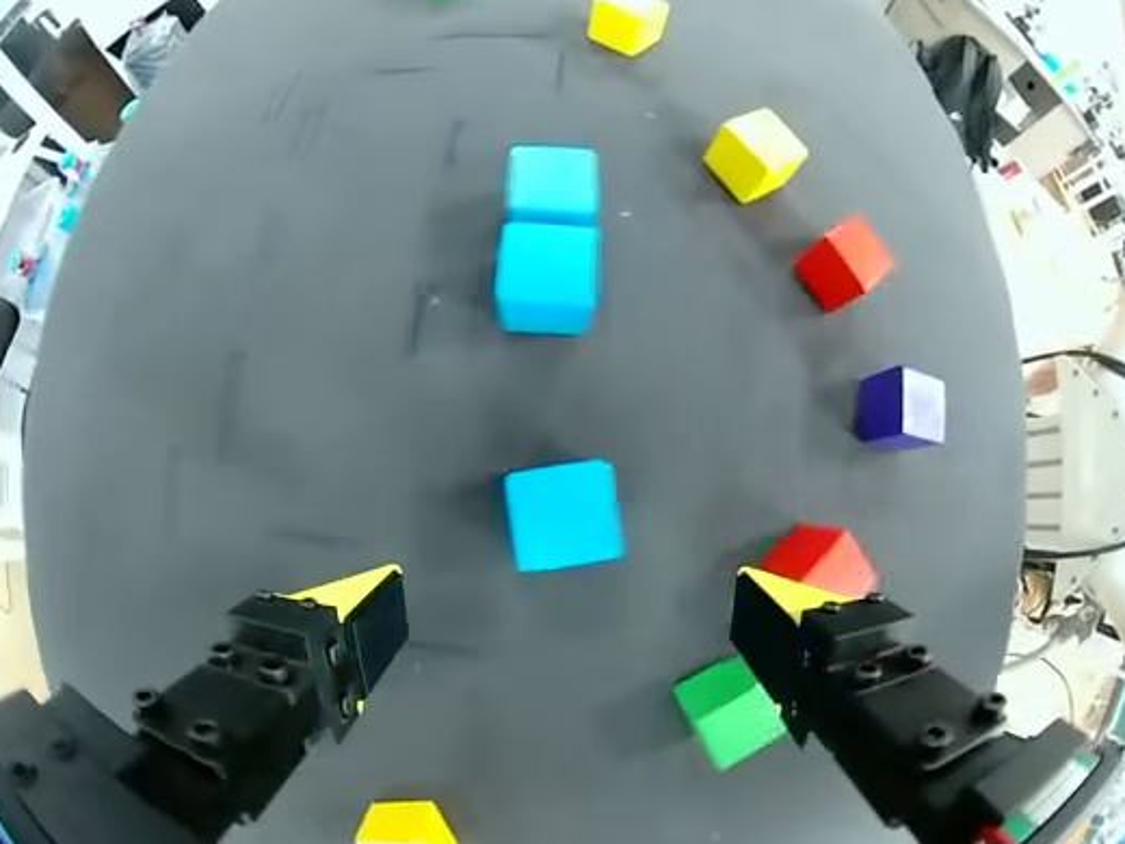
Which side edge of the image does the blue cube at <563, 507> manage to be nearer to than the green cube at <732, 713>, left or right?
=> left
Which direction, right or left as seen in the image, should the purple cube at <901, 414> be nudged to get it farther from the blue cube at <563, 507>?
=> right
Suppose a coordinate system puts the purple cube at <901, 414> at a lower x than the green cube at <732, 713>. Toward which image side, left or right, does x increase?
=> left
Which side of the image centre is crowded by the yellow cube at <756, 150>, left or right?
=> right
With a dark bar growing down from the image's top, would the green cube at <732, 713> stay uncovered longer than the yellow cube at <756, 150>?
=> yes
